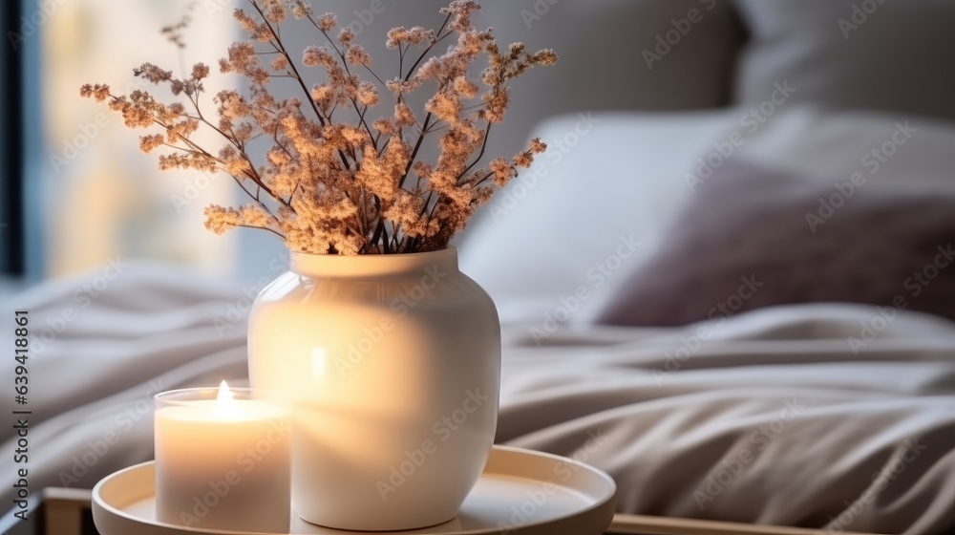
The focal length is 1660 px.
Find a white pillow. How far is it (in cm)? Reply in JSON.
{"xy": [585, 210], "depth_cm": 212.6}
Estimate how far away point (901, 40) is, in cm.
233.0
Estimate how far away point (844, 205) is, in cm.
179.3
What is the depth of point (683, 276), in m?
1.780
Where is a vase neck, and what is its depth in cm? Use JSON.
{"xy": [373, 264], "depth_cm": 104.9}
